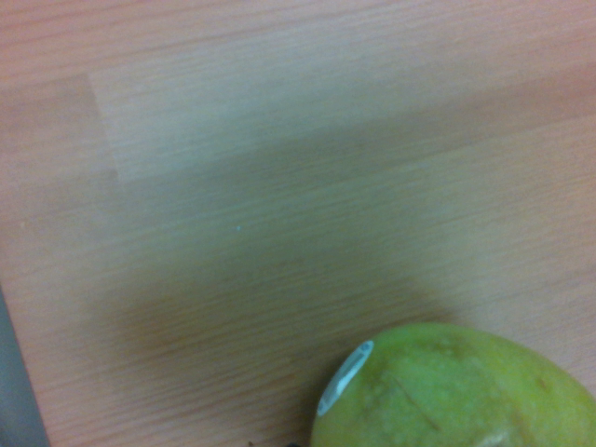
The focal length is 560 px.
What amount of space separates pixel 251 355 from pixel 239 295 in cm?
1.7

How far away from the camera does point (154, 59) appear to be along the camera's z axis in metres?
0.147

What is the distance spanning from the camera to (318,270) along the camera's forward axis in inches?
6.19

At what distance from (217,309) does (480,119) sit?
90 millimetres

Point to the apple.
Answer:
[456,392]

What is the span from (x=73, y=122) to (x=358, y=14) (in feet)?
0.261

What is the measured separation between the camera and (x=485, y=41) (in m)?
0.156

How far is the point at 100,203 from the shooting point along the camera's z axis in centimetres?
14.9

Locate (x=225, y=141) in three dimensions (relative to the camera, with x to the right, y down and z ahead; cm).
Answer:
(-2.0, -2.1, 15.1)

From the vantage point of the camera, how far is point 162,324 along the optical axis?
6.06 inches

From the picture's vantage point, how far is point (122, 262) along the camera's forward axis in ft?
0.497

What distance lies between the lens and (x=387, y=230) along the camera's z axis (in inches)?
6.23

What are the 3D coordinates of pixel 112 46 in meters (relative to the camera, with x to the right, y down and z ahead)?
(-0.048, -0.044, 0.145)

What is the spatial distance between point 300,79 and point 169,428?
102 millimetres

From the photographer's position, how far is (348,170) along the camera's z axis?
15.6 cm
